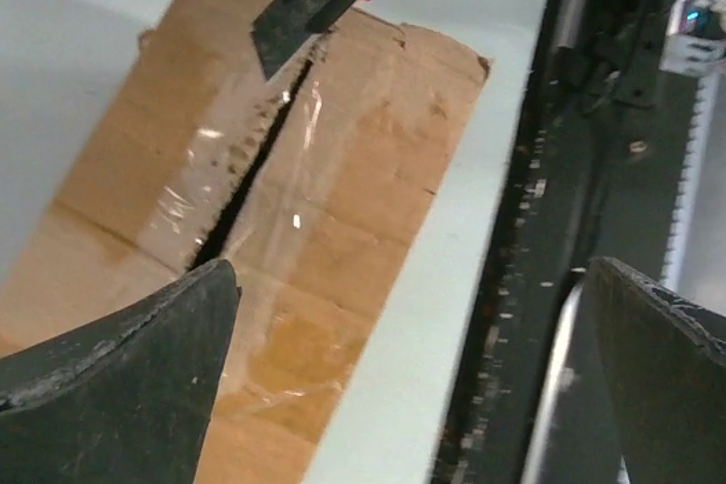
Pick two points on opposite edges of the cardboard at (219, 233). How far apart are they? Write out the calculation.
True span ≈ 13.3 cm
Endpoints: (76, 162), (379, 313)
Span in pixels = √((379 − 76)² + (313 − 162)²) = 339 px
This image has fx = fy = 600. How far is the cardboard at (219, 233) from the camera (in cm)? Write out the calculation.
Depth = focal length × true span ÷ span in pixels = 600 × 13.3 ÷ 339 = 23.5 cm
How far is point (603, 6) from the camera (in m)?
0.463
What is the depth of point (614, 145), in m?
0.461
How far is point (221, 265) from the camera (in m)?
0.139
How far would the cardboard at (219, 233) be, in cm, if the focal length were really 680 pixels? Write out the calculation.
Depth = focal length × true span ÷ span in pixels = 680 × 13.3 ÷ 339 = 26.7 cm
